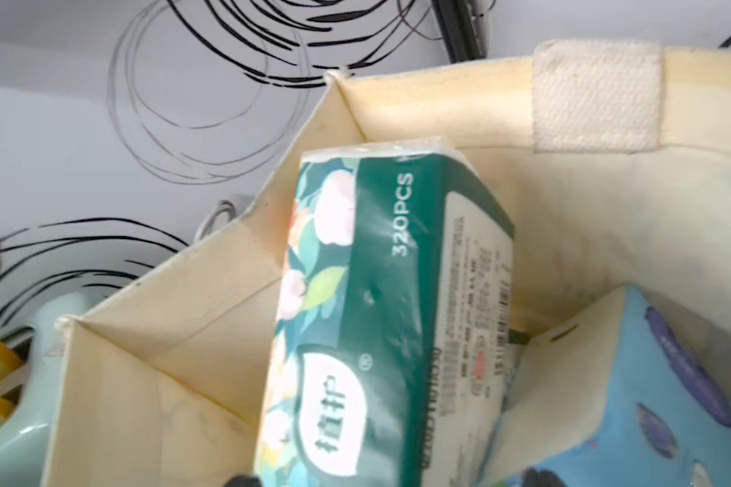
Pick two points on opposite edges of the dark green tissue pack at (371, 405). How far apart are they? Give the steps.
Actual size ≈ 7.5 cm
Edge pixels: (264, 394), (498, 420)
Size in the image = √((498 − 264)² + (420 − 394)²) = 235 px
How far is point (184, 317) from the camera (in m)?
0.168
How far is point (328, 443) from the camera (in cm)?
13.5
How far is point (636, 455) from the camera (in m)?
0.141
